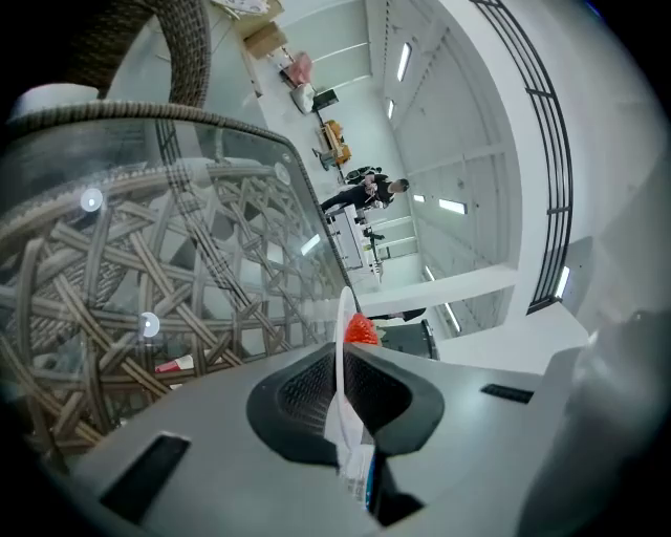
Is the spot at pixel (442, 133) further back in the scene than the spot at pixel (218, 209)? Yes
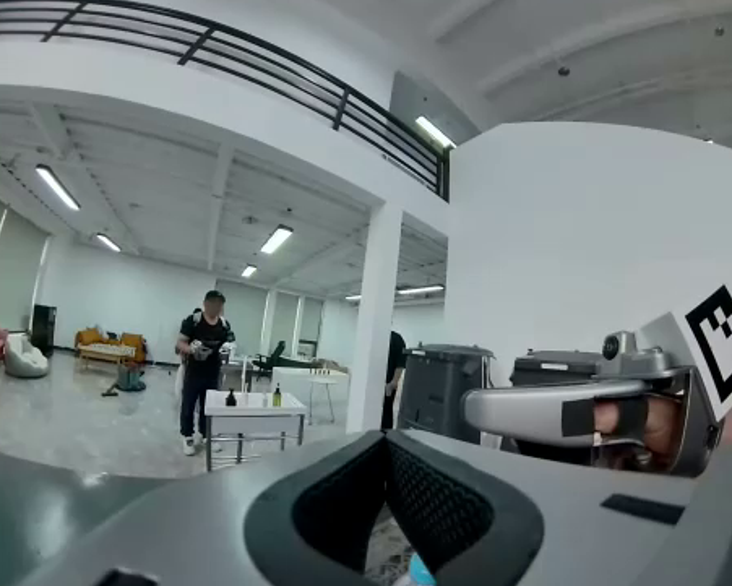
Is the spot at pixel (575, 252) further back in the scene than the spot at pixel (260, 299)? No
